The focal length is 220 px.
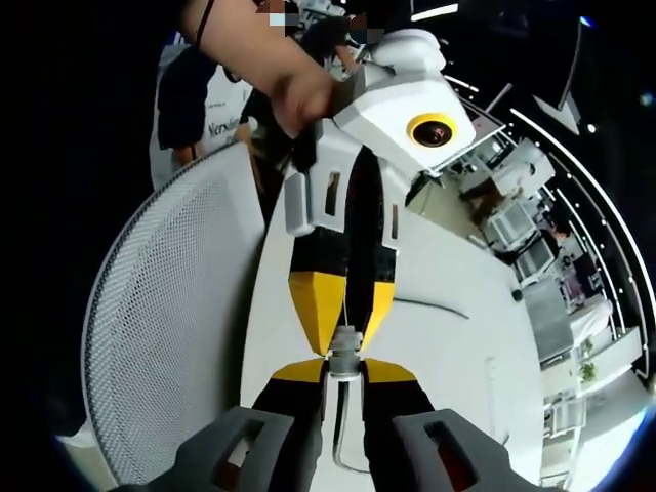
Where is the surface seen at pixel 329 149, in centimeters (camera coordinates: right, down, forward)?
(-0.4, -5.8, 10.9)

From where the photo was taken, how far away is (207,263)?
8.85 inches

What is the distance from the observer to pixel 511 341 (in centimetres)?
53.9

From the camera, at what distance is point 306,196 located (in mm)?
108

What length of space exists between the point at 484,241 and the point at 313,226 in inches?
129.81

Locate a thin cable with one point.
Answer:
(337, 444)

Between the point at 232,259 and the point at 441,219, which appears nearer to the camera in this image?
the point at 232,259

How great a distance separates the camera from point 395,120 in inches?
3.54

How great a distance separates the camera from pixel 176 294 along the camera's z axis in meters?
0.175

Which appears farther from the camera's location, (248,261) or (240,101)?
(240,101)

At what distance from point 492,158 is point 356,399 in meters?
5.557

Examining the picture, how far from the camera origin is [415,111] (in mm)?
83

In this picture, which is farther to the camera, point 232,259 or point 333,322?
point 232,259

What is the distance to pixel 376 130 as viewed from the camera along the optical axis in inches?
3.88

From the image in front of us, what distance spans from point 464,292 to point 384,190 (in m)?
0.533

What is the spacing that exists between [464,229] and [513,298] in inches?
85.59

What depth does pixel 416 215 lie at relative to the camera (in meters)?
0.621

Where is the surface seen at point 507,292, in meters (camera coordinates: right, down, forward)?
(0.731, 0.160, 0.706)
